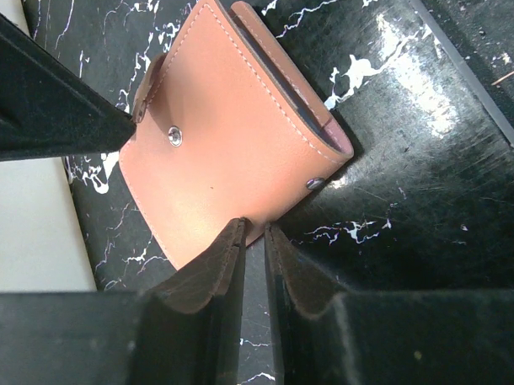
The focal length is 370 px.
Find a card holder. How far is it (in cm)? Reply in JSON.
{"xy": [238, 145], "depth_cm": 13.3}
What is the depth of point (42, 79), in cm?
11.2
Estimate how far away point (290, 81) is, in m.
0.125
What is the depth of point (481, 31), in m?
0.101
